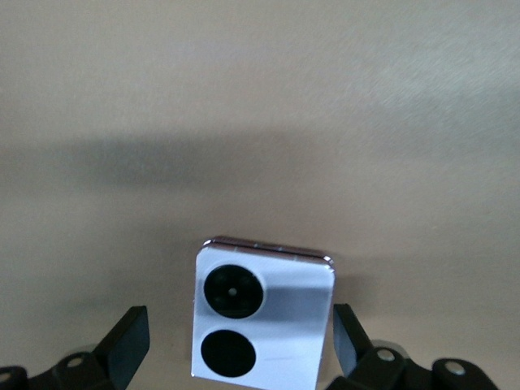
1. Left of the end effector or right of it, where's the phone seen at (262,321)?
Pretty sure it's right.
